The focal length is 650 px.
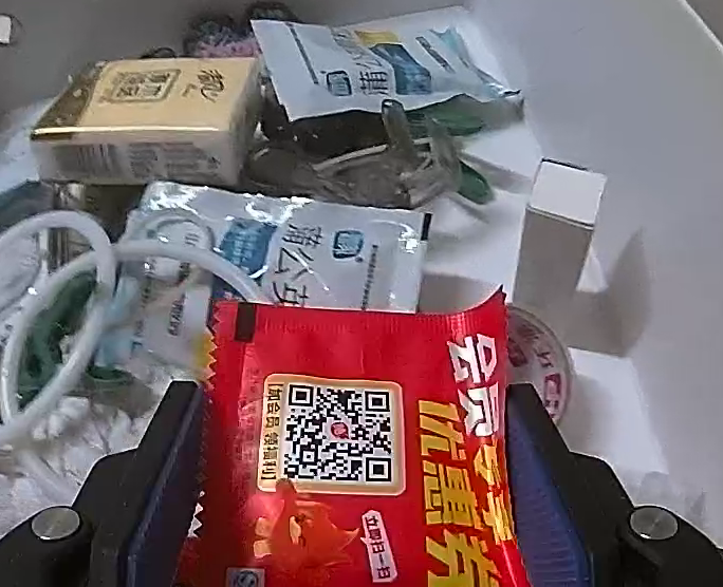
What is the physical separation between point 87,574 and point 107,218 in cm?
15.9

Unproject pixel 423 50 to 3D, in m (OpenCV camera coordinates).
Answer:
(0.026, -0.101, 0.259)

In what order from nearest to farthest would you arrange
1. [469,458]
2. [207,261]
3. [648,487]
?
[469,458], [648,487], [207,261]

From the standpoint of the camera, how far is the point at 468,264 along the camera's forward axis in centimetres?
22.5

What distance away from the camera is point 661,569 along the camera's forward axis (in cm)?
7.0

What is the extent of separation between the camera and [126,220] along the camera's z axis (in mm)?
210

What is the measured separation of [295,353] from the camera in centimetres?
12.5

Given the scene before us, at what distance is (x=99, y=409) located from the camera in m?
0.162

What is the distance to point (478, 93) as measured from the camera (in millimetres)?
247

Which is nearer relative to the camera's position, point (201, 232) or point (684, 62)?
point (684, 62)

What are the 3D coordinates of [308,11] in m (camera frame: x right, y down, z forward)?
(-0.025, -0.132, 0.285)

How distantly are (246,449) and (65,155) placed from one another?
14.1 cm

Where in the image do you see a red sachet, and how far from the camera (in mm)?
(370, 456), 114 mm

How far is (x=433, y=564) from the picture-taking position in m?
0.104

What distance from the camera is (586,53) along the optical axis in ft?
0.594

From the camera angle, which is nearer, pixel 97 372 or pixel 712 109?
pixel 712 109

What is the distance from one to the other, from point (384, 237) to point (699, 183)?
3.76 inches

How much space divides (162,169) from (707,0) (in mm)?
319
